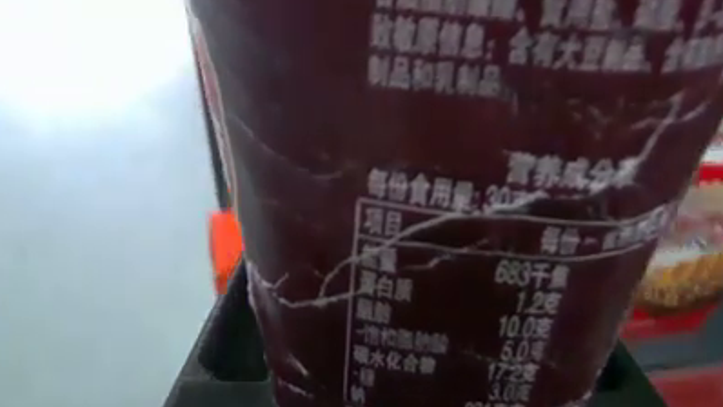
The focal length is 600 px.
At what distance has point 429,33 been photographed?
0.05 m

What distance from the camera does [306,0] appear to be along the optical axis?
0.05 m

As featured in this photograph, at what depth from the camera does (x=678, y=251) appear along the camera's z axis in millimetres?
343

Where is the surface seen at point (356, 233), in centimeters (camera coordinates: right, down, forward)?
(0.0, 0.3, 5.6)

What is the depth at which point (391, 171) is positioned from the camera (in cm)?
5.2

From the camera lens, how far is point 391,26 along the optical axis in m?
0.05

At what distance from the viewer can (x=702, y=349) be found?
16.02 inches

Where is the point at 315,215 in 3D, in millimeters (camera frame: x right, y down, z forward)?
(-4, 1, 57)

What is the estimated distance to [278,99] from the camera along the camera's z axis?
0.171ft

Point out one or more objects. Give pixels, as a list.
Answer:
- can (489, 175)

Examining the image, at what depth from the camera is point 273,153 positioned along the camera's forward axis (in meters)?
0.06
